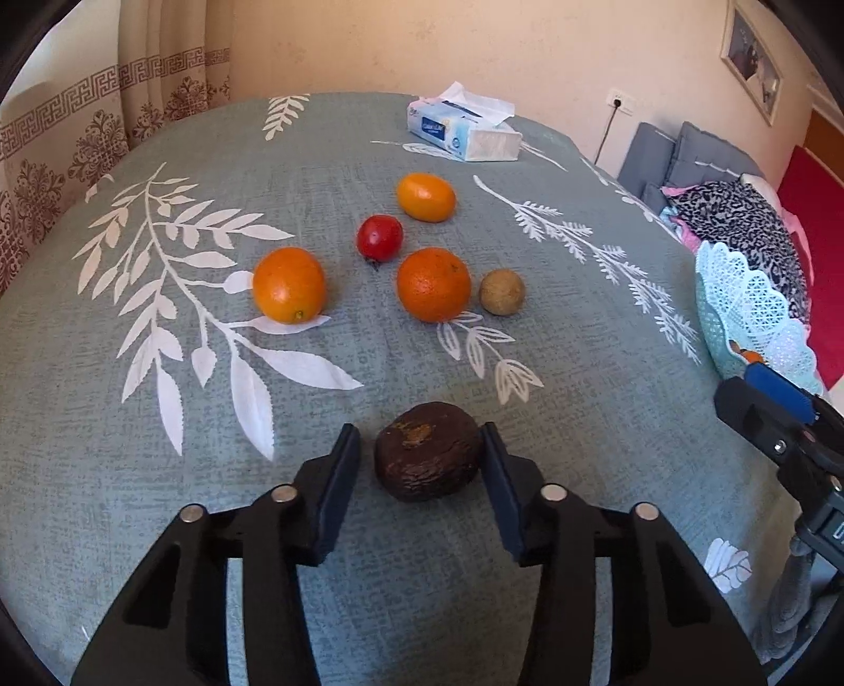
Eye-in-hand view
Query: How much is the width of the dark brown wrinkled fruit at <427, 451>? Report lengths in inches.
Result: About 1.5 in, judging by the image.
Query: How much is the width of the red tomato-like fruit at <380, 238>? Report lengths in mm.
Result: Roughly 28 mm.
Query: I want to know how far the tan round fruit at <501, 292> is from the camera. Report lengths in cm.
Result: I'd estimate 16.8 cm.
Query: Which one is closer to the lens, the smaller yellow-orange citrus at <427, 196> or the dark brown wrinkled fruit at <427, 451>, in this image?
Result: The dark brown wrinkled fruit is the nearer one.
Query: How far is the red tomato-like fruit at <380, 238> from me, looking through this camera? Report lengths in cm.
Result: It's about 17.8 cm away.
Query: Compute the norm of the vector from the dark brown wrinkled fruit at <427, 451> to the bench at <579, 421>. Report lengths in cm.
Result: I'd say 9.0 cm.
